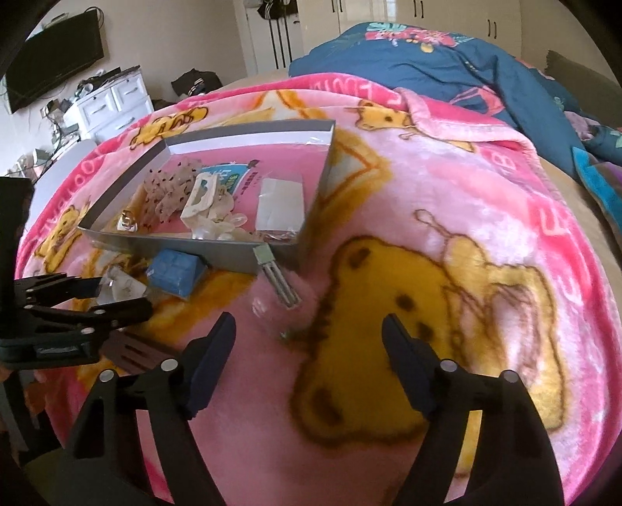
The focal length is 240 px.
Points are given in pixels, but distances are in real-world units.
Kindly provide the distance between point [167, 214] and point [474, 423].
12 inches
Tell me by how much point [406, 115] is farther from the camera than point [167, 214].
5 inches
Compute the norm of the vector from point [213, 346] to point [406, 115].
17 inches
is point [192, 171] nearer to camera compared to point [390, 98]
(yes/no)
Yes
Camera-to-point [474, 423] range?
3 inches
